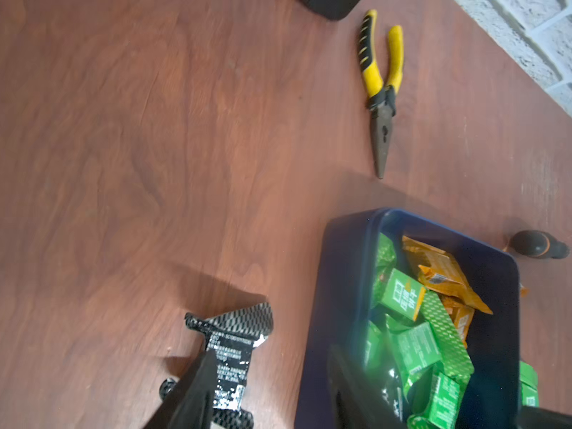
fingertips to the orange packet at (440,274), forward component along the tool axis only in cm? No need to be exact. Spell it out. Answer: Eleven centimetres
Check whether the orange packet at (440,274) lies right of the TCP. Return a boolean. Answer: True
